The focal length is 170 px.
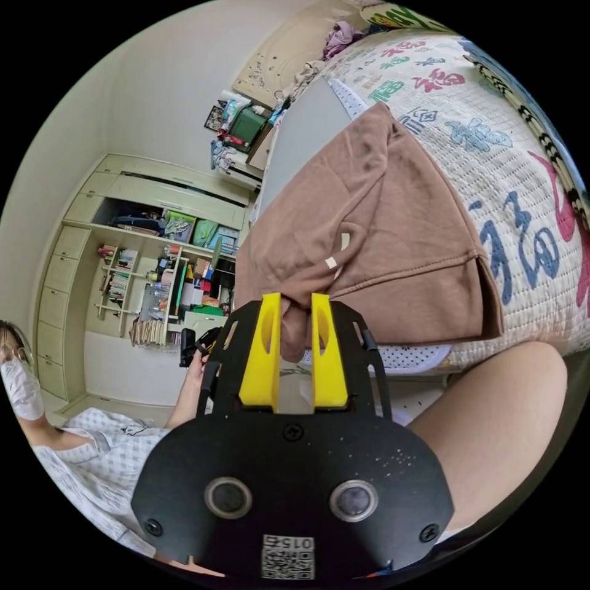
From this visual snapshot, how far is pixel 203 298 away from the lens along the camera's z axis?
211.5 cm

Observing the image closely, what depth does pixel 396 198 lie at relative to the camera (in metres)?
0.15

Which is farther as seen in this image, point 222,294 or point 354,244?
point 222,294

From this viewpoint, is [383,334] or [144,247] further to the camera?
[144,247]

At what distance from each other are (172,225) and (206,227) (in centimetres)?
45.3

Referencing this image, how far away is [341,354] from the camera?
75 millimetres

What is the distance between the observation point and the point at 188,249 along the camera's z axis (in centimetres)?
184.6

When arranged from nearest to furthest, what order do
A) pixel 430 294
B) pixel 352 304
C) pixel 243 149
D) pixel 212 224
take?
pixel 430 294 < pixel 352 304 < pixel 243 149 < pixel 212 224

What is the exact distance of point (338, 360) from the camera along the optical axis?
0.07 metres

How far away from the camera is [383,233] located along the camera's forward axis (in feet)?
0.52

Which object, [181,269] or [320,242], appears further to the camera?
[181,269]

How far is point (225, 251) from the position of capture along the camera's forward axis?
2245mm

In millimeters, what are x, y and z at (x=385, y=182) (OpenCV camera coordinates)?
(112, -140, 166)

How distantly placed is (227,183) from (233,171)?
2.230ft

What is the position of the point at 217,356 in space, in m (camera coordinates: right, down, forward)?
(-0.035, 0.027, 0.074)

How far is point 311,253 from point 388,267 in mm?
105

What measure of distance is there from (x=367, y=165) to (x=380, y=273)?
16.9 centimetres

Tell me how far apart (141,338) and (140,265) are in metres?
1.11

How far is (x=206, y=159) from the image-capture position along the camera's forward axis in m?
1.75

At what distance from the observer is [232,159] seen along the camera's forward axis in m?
1.46

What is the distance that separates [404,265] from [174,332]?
219.8 cm

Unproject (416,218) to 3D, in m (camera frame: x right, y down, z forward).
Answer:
(0.120, -0.077, 0.133)

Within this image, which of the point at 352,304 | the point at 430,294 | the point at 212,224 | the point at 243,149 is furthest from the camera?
the point at 212,224
